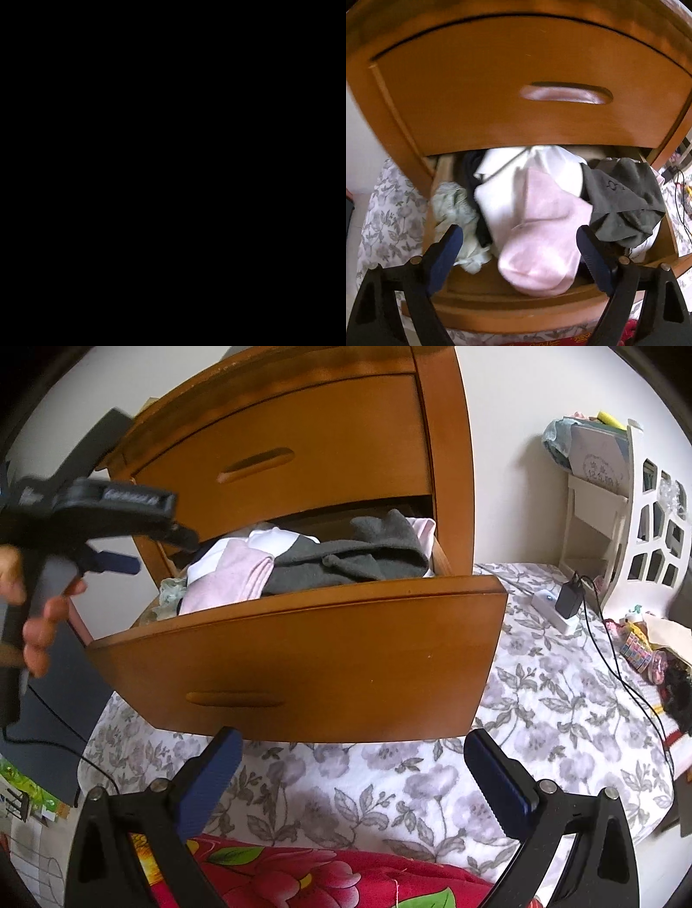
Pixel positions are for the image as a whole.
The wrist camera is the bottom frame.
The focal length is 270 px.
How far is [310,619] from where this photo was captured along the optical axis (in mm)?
134

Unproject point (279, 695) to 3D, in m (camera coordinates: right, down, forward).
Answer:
(-0.051, 0.032, 0.185)

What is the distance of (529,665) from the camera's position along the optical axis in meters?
0.380

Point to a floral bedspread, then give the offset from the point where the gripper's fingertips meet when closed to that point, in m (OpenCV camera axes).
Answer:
[540,713], offset (0.285, 0.058, 0.189)

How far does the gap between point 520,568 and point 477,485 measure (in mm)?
250

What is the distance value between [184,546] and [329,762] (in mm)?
311

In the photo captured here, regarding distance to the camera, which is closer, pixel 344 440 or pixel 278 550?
pixel 344 440

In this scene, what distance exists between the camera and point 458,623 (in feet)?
0.419

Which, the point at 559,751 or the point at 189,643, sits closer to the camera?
the point at 189,643

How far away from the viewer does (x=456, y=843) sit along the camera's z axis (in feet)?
0.757

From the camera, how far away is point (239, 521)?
285mm

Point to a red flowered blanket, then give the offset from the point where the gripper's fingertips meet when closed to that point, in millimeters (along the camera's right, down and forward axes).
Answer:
(280,873), offset (-41, 92, -21)

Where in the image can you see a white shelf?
(648,519)

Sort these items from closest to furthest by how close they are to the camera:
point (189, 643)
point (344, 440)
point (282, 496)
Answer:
point (189, 643)
point (344, 440)
point (282, 496)

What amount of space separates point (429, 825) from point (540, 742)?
7.67 inches

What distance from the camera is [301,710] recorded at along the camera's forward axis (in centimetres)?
19.7

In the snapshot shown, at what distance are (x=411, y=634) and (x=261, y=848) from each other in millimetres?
179

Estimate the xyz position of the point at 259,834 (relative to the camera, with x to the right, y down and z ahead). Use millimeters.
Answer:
(-122, 244, 275)

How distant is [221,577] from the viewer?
0.230 meters

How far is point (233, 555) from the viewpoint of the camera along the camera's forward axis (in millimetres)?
250
